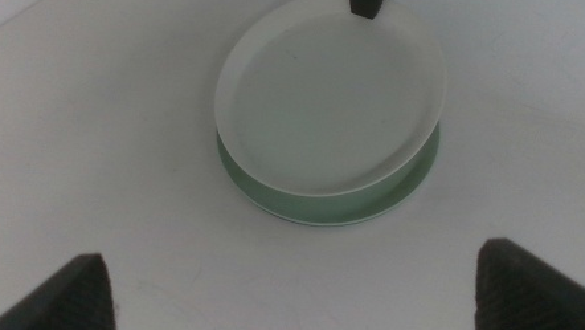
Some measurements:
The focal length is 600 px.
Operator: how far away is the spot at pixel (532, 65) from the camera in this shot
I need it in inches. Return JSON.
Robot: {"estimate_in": 21.6}
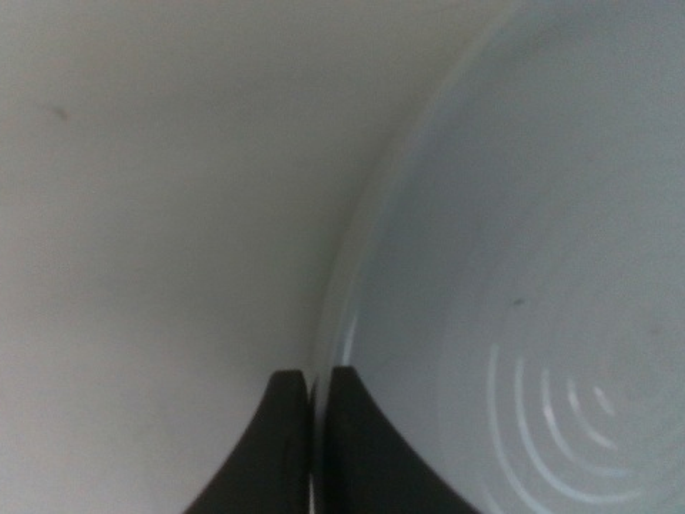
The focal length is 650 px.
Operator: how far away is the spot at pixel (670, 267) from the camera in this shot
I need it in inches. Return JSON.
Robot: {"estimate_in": 6.7}
